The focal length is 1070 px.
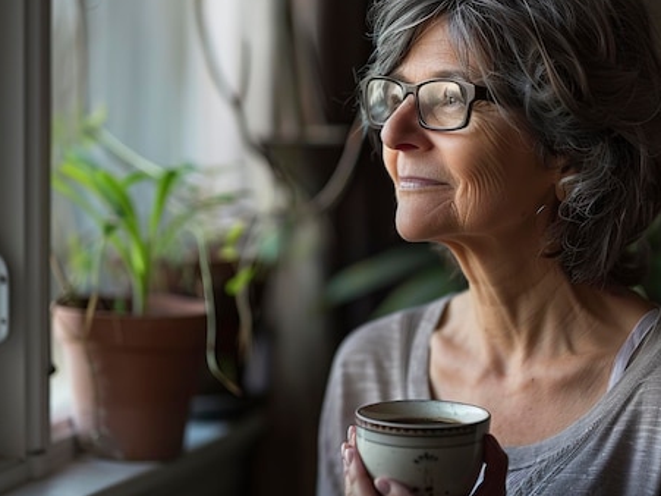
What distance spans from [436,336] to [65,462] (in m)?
0.55

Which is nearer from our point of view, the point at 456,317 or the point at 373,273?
the point at 456,317

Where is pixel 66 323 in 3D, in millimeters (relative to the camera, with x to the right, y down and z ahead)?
(-366, 105, 1503)

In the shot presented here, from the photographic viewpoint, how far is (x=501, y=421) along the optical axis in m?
1.27

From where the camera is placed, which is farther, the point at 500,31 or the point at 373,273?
the point at 373,273

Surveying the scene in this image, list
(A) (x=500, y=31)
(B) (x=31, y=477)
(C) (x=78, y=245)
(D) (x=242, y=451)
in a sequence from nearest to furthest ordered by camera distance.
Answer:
(A) (x=500, y=31), (B) (x=31, y=477), (C) (x=78, y=245), (D) (x=242, y=451)

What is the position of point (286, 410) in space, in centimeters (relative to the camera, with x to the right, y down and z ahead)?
(-9, 31, 208)

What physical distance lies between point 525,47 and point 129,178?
2.12 feet

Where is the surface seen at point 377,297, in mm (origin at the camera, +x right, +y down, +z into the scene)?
(96, 100, 2177)

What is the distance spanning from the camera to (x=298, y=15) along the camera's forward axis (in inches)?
82.4

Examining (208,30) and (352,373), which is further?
(208,30)

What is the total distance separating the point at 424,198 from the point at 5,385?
61cm

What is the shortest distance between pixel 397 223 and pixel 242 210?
78 centimetres

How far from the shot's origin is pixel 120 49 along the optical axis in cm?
198

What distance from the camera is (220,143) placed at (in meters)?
2.16

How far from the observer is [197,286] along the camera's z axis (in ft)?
5.87

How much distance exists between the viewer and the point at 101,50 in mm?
1902

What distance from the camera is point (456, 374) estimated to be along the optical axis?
53.4 inches

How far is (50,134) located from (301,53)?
74cm

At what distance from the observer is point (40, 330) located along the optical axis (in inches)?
55.5

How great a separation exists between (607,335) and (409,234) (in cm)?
28

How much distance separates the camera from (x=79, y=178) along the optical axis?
1.55 metres

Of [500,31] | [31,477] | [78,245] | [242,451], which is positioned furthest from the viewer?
[242,451]
